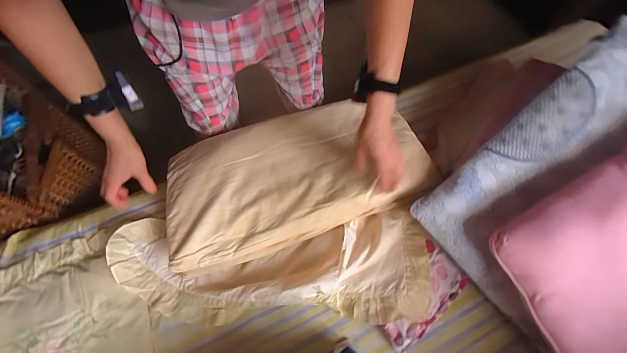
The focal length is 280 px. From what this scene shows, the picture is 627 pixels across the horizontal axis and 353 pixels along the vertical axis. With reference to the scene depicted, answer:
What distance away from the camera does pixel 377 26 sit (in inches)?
17.73

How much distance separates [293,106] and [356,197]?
1.143 ft

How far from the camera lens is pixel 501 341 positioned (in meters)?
0.570

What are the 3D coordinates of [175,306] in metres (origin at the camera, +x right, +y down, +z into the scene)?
(-0.289, 0.272, 0.583)

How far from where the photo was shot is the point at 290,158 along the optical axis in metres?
0.663

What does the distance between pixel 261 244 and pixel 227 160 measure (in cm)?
21.0

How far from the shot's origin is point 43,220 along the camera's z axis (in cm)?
71.8

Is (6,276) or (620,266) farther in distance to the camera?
(6,276)

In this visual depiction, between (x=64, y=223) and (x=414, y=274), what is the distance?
2.711ft

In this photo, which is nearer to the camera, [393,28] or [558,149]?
[393,28]

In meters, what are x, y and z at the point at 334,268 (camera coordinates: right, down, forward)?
(0.042, 0.181, 0.548)

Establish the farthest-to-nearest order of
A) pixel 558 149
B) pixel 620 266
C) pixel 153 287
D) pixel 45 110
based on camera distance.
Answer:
pixel 45 110, pixel 153 287, pixel 558 149, pixel 620 266

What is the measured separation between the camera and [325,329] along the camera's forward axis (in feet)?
1.946

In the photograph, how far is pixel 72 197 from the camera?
2.603 feet

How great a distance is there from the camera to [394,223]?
2.037 feet

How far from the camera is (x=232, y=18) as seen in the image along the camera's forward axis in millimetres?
585

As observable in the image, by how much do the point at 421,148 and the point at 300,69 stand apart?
351 mm

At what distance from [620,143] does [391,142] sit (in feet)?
1.380

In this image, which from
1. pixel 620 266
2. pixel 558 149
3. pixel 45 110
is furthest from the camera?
pixel 45 110

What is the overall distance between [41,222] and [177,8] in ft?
2.151

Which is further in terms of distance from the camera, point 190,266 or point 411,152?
point 411,152

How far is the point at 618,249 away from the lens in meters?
0.436

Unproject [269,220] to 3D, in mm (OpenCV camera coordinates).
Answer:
(-93, 94, 593)
